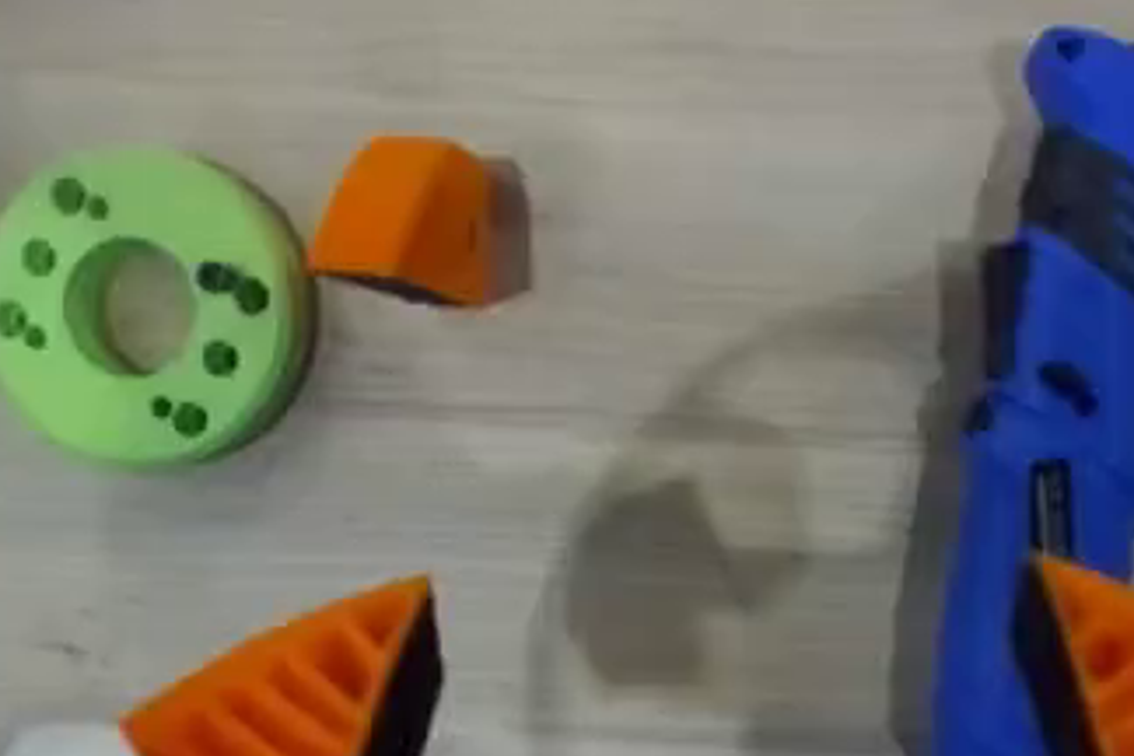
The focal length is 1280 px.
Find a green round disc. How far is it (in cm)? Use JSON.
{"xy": [124, 201], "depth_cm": 34.7}
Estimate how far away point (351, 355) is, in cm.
36.8
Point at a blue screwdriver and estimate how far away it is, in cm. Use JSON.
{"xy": [1093, 274], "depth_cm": 31.8}
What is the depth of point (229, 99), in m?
0.363
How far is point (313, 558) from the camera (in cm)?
37.5
